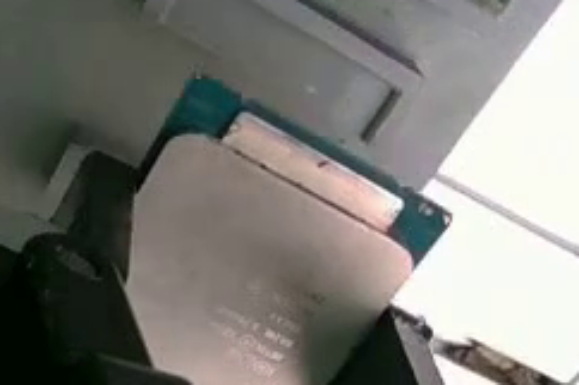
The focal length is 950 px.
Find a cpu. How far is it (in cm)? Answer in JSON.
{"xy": [271, 269], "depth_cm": 14.4}
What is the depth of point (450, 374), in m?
0.25
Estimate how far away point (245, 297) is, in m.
0.15
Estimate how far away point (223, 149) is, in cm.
13.5
